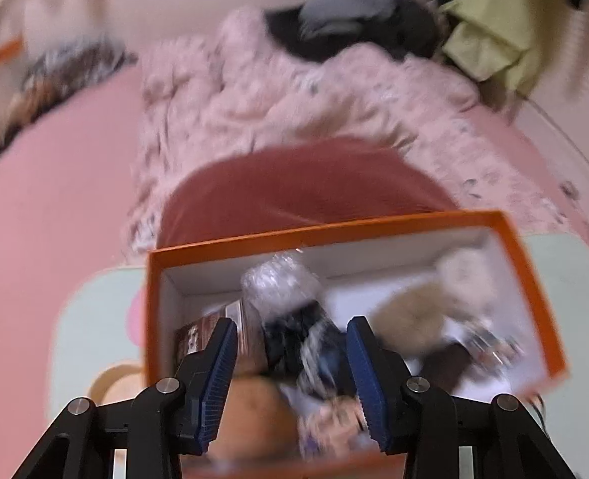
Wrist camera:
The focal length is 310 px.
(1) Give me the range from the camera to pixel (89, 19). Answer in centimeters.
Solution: The camera is 78.9 centimeters from pixel (89, 19).
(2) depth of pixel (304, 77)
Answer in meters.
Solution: Roughly 0.479 meters from the viewpoint.
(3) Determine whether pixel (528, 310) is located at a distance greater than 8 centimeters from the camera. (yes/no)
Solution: Yes
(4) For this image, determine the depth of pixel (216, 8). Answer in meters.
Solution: The camera is 0.883 meters from pixel (216, 8).
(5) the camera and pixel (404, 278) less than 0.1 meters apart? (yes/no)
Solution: No
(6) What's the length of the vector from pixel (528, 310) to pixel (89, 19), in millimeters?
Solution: ~1473 millimeters
